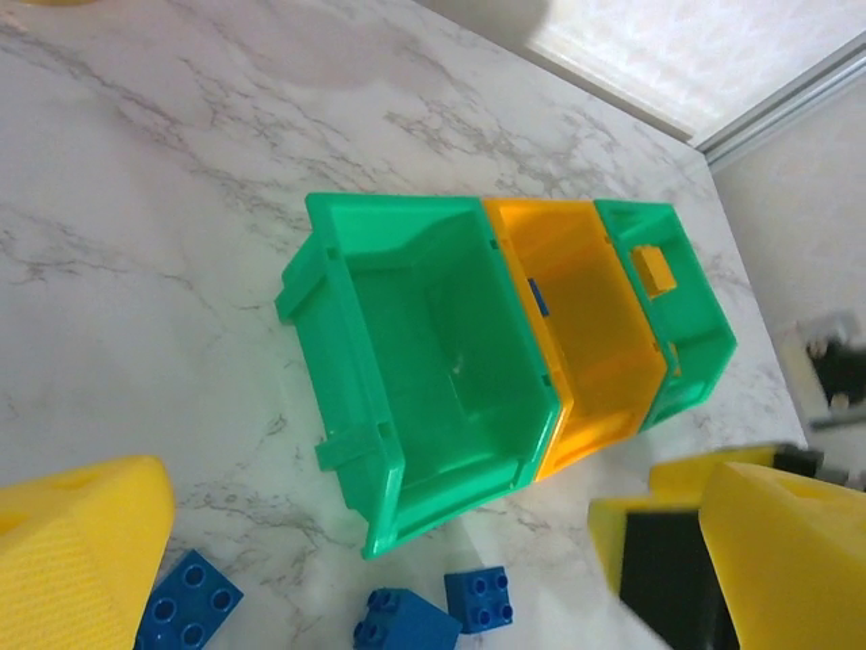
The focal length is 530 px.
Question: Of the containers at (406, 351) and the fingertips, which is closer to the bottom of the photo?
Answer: the fingertips

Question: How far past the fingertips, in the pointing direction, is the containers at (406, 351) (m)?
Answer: 0.232

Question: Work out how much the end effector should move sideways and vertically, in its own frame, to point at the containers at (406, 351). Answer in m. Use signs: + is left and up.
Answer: (+0.022, -0.119)

